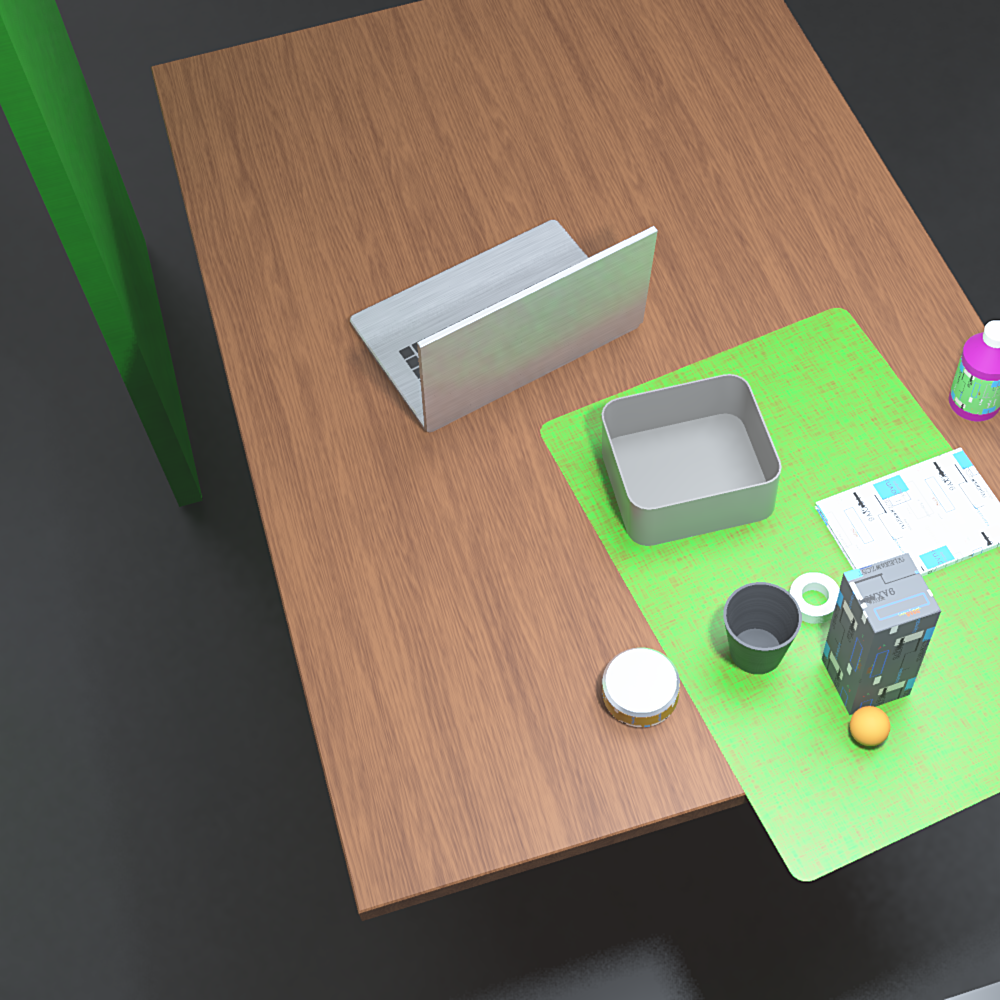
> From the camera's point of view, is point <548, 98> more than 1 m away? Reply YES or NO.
YES
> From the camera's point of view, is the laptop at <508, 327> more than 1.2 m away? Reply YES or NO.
YES
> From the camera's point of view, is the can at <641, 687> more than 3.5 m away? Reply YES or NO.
NO
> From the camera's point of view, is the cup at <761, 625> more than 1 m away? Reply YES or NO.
YES
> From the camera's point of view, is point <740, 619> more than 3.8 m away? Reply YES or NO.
NO
